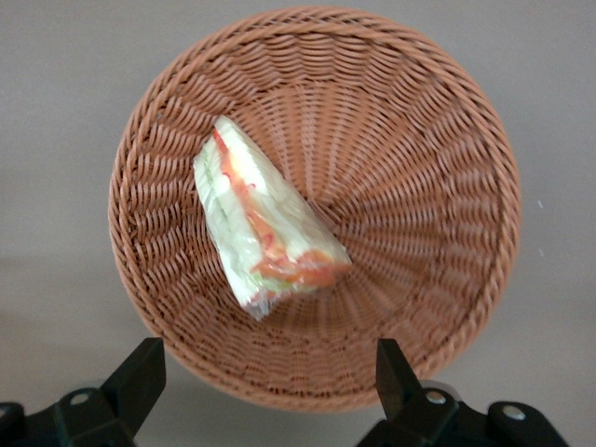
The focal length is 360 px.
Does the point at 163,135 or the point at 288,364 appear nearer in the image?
the point at 163,135

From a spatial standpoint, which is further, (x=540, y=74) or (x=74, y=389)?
(x=74, y=389)

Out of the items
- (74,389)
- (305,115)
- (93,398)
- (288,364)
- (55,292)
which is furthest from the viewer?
(74,389)

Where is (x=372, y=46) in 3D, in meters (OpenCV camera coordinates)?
(0.047, -0.121, 0.238)

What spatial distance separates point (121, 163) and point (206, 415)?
25.8 cm

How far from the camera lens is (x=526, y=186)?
301 millimetres

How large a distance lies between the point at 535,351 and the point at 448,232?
154 millimetres

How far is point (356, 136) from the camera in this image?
0.283 metres

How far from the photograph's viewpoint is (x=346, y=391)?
28.6 cm

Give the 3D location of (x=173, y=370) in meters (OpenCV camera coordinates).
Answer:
(-0.123, 0.138, 0.349)

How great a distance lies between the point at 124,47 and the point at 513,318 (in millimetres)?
406

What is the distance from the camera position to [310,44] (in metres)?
0.243

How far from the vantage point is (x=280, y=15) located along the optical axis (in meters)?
0.229

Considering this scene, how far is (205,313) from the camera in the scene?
0.307m

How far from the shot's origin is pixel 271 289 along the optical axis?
0.189 meters

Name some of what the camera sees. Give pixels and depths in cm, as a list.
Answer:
- sandwich [264, 218]: 20.3 cm

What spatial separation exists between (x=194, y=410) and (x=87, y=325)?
13.3cm

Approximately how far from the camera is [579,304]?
0.322 metres
